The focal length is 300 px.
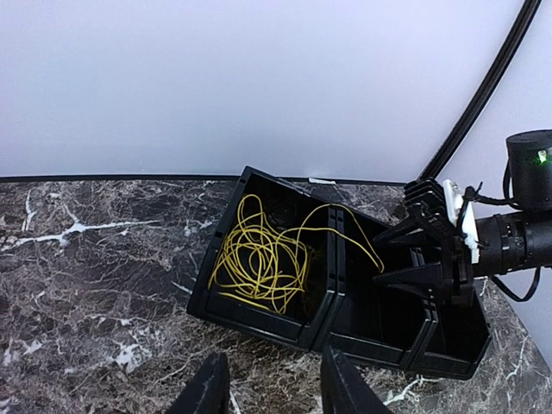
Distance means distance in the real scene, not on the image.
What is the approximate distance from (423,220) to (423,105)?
472mm

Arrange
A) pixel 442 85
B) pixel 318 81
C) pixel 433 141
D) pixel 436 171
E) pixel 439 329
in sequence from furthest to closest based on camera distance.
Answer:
pixel 436 171, pixel 433 141, pixel 442 85, pixel 318 81, pixel 439 329

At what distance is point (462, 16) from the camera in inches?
16.15

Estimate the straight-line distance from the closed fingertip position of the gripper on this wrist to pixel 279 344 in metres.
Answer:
0.208

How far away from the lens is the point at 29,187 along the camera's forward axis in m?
0.301

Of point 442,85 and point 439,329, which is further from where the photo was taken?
point 442,85

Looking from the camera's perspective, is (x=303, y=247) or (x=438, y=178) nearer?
(x=303, y=247)

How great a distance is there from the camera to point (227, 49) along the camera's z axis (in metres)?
0.341

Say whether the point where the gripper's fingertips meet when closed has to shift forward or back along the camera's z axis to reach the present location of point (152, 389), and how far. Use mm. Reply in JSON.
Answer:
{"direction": "forward", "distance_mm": 115}

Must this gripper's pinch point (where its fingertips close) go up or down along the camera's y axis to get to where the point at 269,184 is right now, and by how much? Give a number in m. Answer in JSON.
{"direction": "up", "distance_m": 0.083}

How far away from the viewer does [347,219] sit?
0.364 m

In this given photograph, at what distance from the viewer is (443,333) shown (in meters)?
0.357

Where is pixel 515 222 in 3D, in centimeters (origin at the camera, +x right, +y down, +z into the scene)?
(22.7, 1.3, 20.7)

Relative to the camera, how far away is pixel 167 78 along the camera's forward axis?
1.108 feet

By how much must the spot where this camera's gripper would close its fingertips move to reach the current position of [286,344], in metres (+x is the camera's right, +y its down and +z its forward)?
(0.014, 0.073, 0.163)

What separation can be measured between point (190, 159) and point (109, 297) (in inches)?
9.92

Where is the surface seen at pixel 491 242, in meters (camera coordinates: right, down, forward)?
(0.200, 0.031, 0.213)

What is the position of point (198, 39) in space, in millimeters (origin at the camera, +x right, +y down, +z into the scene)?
(-86, -208, 318)

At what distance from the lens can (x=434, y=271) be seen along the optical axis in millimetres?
233

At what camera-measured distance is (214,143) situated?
440 millimetres

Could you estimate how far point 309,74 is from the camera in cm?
41.3

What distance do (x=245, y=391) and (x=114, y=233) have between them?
22.2 cm

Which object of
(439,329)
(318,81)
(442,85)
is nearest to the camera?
(439,329)

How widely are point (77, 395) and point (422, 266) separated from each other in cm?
32.3

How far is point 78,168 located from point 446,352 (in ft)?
1.935

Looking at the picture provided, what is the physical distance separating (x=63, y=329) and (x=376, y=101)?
57.6 cm

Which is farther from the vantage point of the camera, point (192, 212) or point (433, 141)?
point (433, 141)
